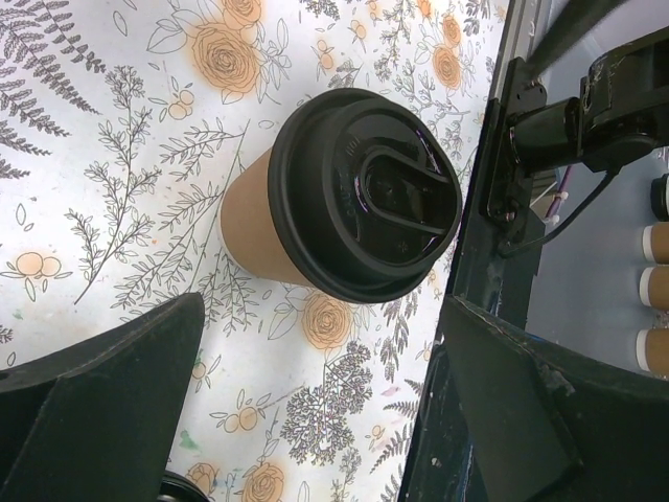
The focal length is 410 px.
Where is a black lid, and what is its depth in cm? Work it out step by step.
Pixel: (366, 198)
Edge pixels: (303, 106), (417, 283)
Span in pixels = √((417 - 303)² + (283 - 106)²) = 211 px
Actual span ≈ 8.4 cm
Distance = focal length × actual span / span in pixels = 410 × 8.4 / 211 = 16.3 cm
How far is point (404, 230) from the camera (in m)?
0.162
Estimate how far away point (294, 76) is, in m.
0.271
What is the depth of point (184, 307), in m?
0.130
